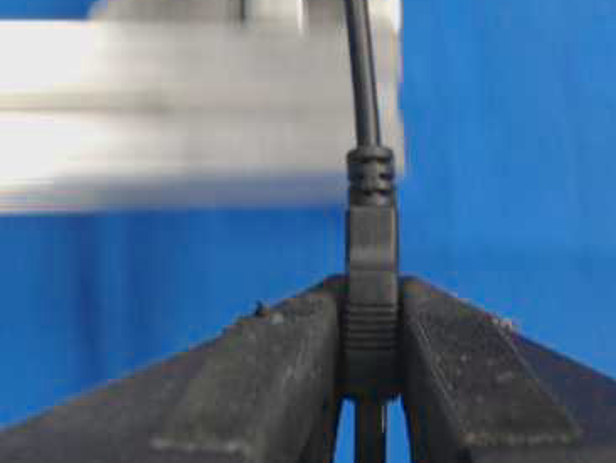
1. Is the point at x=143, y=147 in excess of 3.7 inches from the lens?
Yes
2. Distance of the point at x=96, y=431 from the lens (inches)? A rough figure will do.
About 3 inches from the camera.
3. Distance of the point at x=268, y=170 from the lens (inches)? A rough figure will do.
I'd estimate 8 inches.
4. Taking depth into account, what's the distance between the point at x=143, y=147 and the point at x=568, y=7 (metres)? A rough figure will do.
0.10 metres or so.
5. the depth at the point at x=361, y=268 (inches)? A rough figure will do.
Roughly 6 inches from the viewpoint.
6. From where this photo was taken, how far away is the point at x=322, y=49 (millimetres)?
About 195 millimetres.
